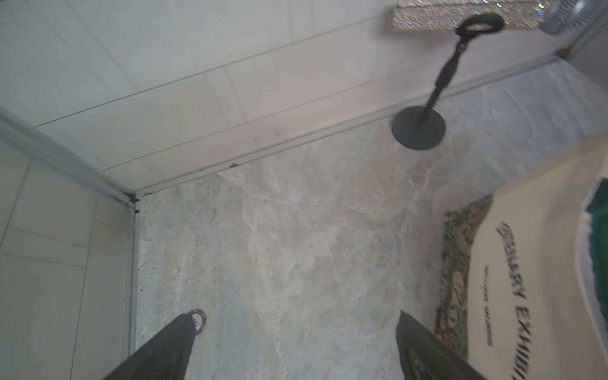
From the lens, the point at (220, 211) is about 46 cm away.
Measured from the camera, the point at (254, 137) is 50 cm away.
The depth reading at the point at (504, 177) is 43 cm.
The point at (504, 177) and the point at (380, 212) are 26 cm apart.
